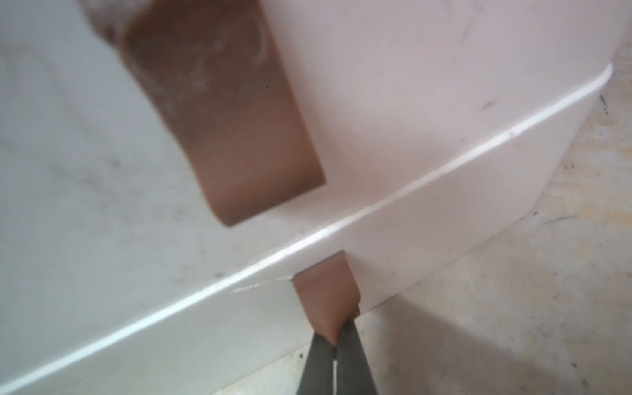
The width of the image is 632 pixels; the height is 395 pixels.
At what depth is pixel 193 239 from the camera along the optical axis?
6.1 centimetres

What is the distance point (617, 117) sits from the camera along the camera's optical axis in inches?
6.32

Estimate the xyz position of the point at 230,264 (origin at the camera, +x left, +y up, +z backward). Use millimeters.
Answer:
(23, -17, -71)

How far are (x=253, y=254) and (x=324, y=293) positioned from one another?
26 millimetres

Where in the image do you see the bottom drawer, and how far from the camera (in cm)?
(127,356), 8.1 cm

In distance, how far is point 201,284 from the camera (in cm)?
7.2

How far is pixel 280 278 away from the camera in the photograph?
82 millimetres

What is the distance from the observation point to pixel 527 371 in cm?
9.9

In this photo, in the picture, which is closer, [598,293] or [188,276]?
[188,276]

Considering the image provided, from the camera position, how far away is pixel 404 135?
0.204 ft

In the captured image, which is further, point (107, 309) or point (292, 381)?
point (292, 381)

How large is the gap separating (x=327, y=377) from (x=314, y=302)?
0.062ft

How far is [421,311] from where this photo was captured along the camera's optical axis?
123 mm

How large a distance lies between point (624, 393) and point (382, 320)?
0.092m

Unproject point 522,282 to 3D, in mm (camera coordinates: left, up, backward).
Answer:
(-103, -40, -118)

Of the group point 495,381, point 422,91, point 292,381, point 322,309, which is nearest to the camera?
point 422,91

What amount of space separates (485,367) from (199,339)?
11.6 centimetres

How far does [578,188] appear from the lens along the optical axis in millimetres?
138
